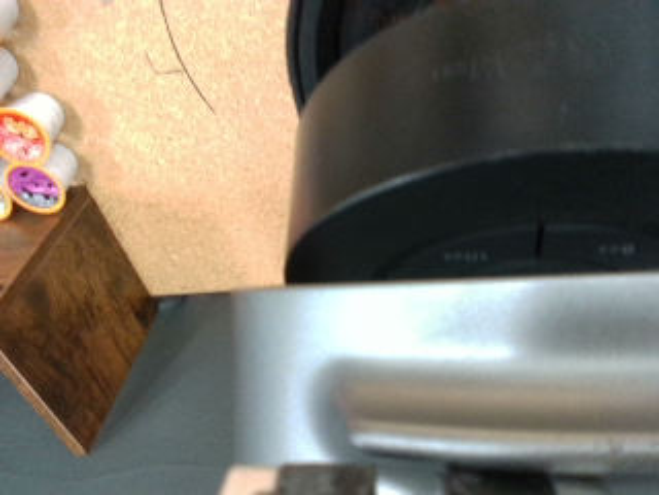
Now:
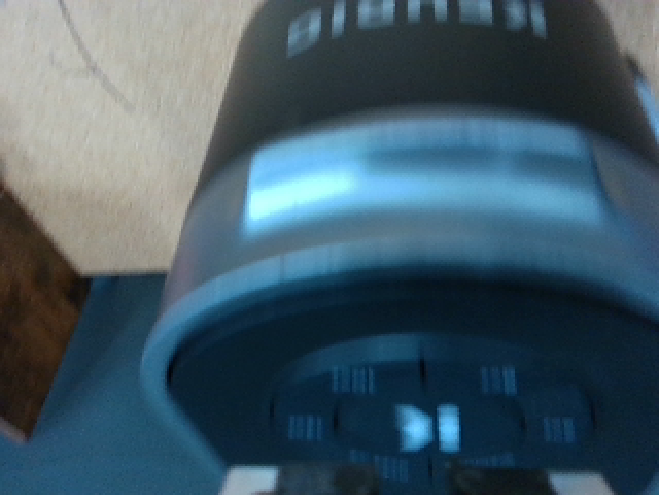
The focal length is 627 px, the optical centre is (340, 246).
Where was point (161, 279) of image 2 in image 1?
[226, 295]
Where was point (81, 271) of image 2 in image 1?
[151, 290]
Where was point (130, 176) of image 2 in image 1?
[206, 184]
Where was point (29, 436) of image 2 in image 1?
[88, 450]
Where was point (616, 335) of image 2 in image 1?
out of view
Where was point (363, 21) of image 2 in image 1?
out of view
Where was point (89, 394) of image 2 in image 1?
[151, 405]
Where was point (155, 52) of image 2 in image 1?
[239, 49]
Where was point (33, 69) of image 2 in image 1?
[128, 70]
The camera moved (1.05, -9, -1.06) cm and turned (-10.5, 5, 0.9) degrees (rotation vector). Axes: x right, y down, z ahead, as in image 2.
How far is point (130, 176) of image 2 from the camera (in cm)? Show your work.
Match in image 1: (206, 184)
Lens distortion: small
Corrected for the turn = (206, 184) rotated by (10.5, -5, -0.9) degrees = (139, 64)
Parallax in y = 64 - 176 = -112 px
Pixels from centre = 64 - 246 = -182 px
Depth = (focal length * move down - pixels from centre * move ahead) / parallax = (627 * (-9) - (-182) * (-1.06)) / (-112) = (-5643 - 192.92) / (-112) = -5835.92 / (-112) = 52.1 cm
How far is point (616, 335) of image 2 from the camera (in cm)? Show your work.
Match in image 1: out of view, so can't triangulate
Estimated depth ~ 10.0 cm
